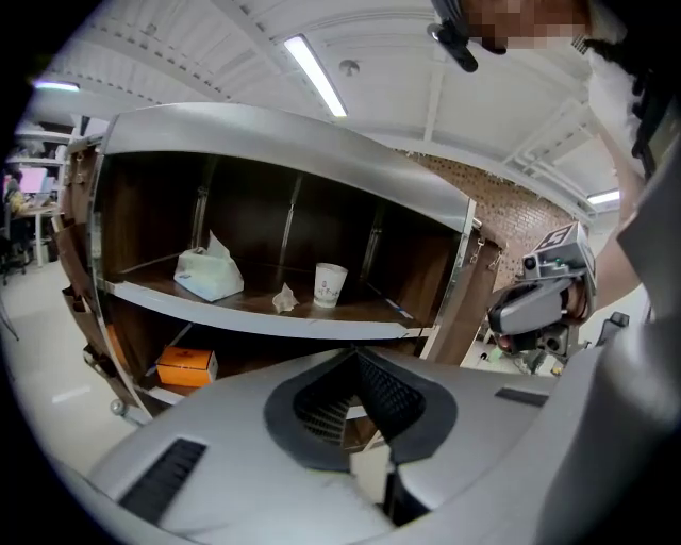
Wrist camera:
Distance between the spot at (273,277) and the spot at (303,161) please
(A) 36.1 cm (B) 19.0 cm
(A) 36.1 cm
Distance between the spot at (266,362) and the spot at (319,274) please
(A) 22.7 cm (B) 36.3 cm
(B) 36.3 cm
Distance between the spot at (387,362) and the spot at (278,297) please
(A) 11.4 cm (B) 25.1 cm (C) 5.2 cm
(B) 25.1 cm
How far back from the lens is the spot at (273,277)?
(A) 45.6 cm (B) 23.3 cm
(A) 45.6 cm
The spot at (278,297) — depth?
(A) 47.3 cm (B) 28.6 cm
(B) 28.6 cm
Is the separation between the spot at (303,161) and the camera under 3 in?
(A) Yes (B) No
(B) No
